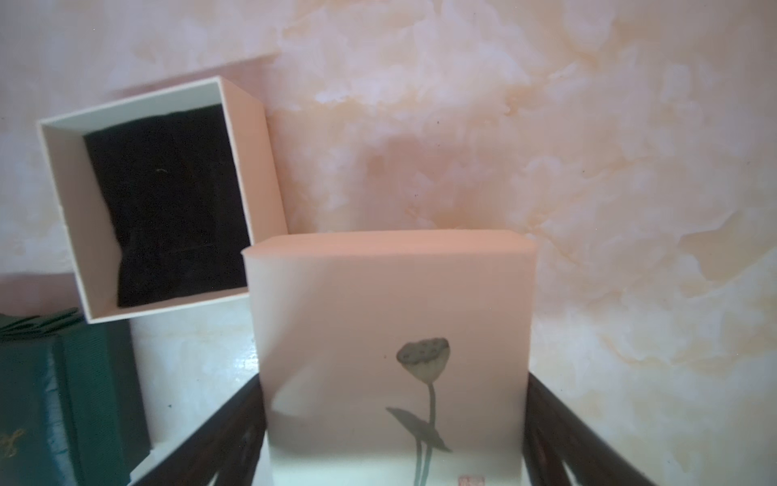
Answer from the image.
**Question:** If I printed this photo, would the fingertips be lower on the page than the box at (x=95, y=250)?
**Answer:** Yes.

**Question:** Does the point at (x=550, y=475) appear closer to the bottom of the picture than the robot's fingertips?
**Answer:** Yes.

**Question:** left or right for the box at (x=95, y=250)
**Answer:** Left, as far as I can tell.

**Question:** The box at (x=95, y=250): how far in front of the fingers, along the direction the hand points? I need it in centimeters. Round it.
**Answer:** 5 centimeters more.

